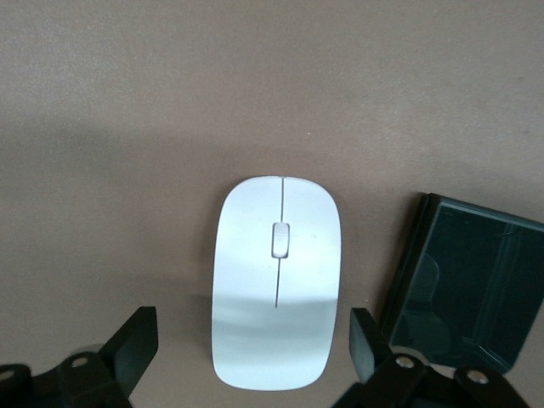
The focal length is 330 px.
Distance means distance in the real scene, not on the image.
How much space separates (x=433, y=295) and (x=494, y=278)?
3.2 cm

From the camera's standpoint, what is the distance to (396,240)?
0.540 ft

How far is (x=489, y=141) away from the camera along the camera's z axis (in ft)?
0.517

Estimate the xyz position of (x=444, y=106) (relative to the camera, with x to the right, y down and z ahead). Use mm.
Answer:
(80, -47, 153)

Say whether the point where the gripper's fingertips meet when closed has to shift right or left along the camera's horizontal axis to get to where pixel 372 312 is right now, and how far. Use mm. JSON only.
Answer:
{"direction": "right", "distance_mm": 62}

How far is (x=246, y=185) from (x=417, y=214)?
0.086 metres

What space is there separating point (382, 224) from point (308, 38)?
9.3 cm

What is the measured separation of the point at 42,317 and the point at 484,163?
0.231 metres

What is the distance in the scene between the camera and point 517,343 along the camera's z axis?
17.0 cm

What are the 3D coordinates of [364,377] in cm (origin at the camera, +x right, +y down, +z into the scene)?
(3.5, 6.7, 12.8)

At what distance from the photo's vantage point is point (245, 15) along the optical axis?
0.465 ft

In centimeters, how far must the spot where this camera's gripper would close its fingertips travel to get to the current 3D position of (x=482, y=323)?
11.6

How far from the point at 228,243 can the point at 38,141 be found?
98 mm

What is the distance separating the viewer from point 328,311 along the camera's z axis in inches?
5.73

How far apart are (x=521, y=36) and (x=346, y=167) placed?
0.323ft

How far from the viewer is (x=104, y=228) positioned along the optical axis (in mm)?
155

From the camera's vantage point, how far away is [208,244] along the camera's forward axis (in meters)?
0.160

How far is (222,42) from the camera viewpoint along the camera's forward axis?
143mm

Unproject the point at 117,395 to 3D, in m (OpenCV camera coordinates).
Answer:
(-0.041, 0.049, 0.085)

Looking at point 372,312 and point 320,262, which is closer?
point 320,262

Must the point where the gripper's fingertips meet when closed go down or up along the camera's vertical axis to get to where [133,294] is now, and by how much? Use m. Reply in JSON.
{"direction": "up", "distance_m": 0.019}

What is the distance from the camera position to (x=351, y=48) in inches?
5.77

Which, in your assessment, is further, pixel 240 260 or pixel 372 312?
pixel 372 312

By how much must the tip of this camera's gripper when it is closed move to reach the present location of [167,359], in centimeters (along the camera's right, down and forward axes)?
(-4.5, 1.7, 0.5)
